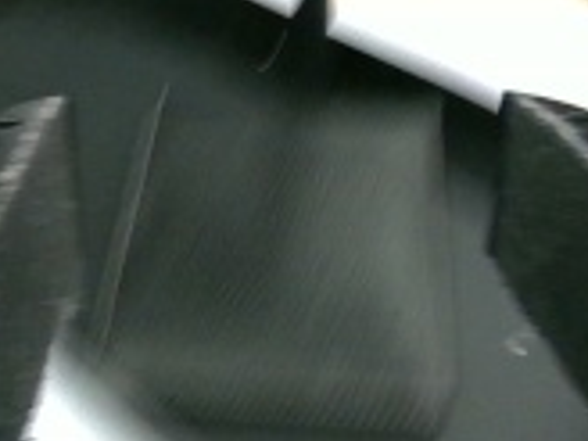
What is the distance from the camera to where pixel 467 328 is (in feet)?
0.725

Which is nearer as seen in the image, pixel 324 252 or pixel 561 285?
pixel 561 285

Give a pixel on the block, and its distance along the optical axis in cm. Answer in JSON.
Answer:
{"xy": [292, 267], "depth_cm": 22.2}

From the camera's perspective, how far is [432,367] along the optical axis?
20.7 cm

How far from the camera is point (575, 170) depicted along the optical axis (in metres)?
0.094

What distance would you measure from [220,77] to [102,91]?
4.6 centimetres

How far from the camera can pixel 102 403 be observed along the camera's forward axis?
194mm

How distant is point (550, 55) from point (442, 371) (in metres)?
0.172

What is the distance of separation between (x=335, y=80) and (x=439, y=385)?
12.2 cm

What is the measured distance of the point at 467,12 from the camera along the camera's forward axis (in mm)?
347

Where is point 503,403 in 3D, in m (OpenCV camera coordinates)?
(0.053, 0.046, 0.205)

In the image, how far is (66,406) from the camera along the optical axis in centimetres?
20.9

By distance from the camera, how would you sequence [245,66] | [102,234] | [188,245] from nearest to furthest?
[188,245] < [102,234] < [245,66]

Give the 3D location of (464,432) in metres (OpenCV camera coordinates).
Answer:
(0.042, 0.053, 0.200)

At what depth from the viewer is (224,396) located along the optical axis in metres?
0.199

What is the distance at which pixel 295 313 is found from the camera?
21.3 cm

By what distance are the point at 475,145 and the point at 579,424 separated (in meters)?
0.098

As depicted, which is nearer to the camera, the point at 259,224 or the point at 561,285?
the point at 561,285
